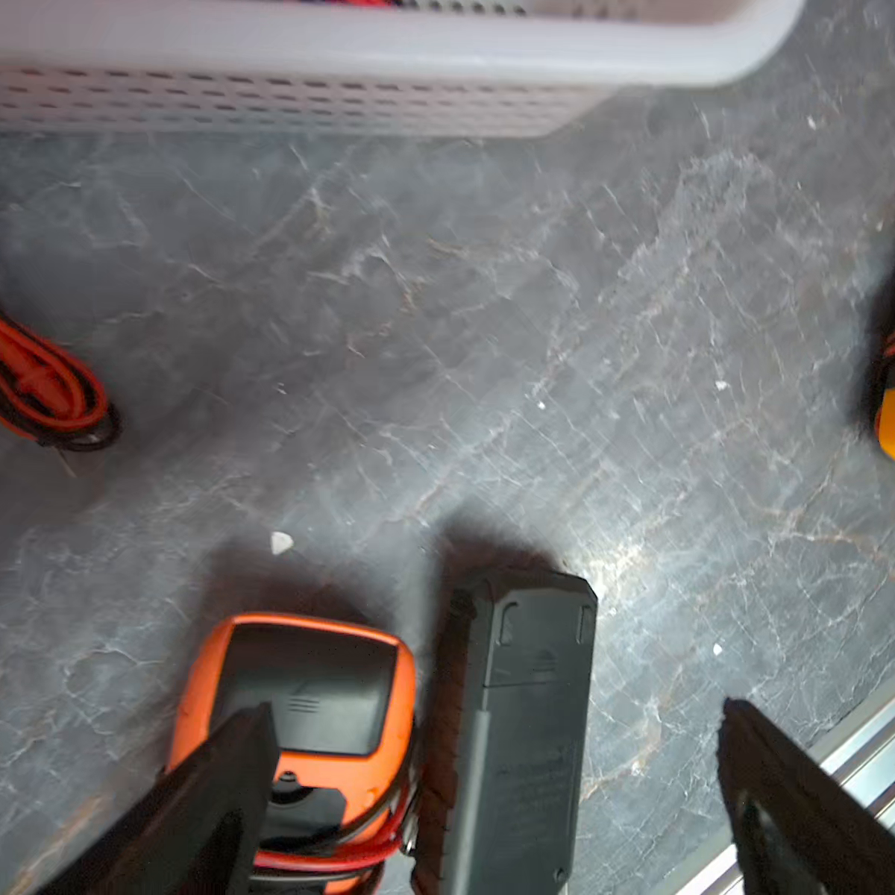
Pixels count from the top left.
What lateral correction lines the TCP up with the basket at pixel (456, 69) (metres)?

0.009 m left

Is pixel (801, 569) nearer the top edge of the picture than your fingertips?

yes

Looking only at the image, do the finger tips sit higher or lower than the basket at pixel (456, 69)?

lower

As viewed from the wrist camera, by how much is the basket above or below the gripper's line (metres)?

0.108 m up

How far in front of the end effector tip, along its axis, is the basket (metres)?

approx. 0.080 m

